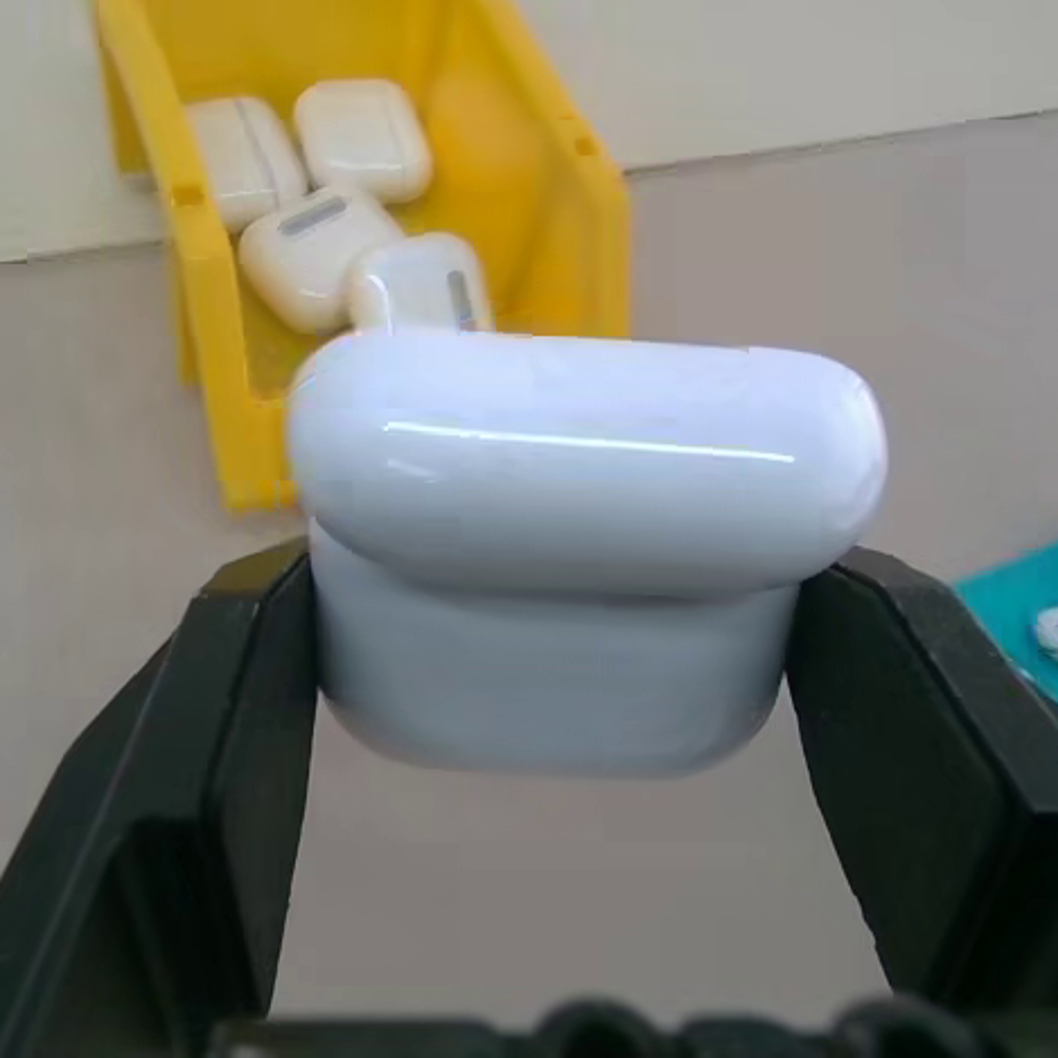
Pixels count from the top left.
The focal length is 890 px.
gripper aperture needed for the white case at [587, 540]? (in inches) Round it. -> 2
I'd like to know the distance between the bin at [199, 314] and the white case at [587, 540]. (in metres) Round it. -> 0.17
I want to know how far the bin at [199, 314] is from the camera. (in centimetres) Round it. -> 21
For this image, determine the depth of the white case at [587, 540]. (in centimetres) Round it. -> 7
